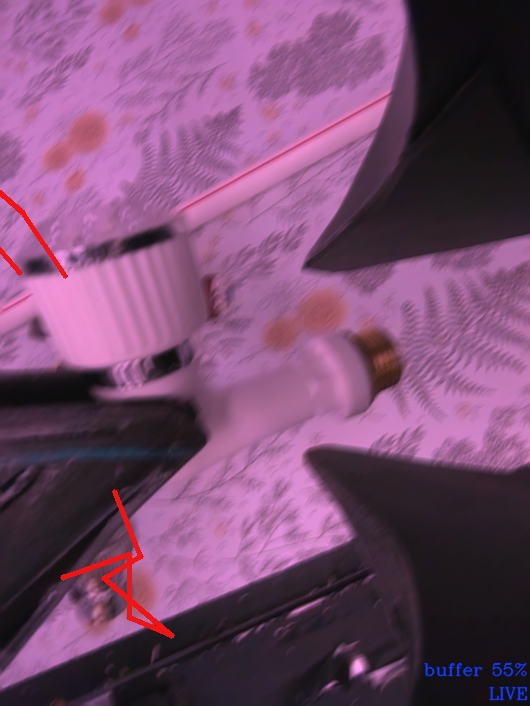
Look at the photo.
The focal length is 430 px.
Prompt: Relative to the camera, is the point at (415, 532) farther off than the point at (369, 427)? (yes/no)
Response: no

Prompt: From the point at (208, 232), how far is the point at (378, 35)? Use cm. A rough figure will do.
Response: 24 cm

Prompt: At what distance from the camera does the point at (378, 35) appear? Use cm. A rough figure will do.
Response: 40 cm

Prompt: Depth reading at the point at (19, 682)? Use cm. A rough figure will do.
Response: 38 cm

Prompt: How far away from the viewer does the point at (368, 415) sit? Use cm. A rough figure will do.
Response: 35 cm

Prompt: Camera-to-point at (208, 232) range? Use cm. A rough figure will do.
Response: 41 cm

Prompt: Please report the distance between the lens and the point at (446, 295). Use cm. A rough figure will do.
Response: 36 cm

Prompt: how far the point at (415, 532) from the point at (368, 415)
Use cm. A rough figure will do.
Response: 28 cm

